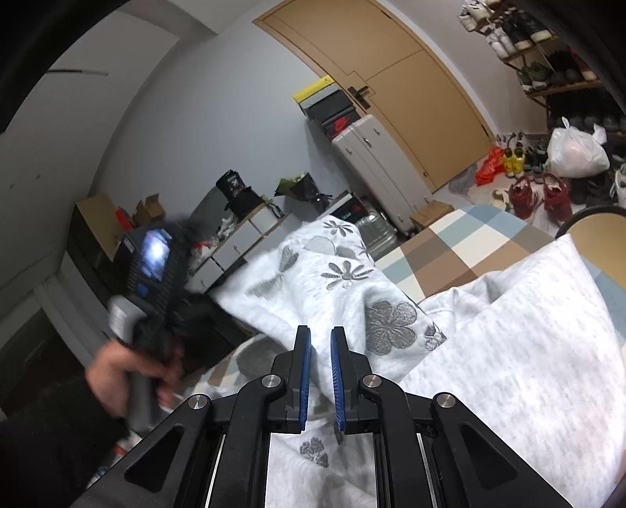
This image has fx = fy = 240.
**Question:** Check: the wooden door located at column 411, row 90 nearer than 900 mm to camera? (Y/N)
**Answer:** N

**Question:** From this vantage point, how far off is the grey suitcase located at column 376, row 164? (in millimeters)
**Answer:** Roughly 1105 mm

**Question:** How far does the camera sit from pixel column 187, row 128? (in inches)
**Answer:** Roughly 59.8 in

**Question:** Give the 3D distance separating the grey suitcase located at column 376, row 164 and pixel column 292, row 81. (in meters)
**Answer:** Roughly 0.979 m

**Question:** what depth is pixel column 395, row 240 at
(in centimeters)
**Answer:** Roughly 107.4 cm

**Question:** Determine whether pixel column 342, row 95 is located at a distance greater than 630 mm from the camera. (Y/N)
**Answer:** Y

